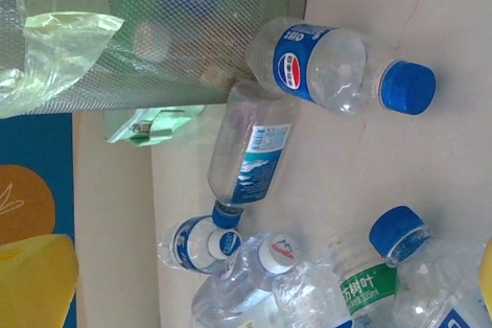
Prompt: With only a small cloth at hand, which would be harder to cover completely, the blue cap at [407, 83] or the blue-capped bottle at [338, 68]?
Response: the blue-capped bottle

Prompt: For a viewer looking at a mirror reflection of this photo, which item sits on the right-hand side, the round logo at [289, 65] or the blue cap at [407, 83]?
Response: the round logo

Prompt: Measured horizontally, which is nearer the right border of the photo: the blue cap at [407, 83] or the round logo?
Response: the blue cap

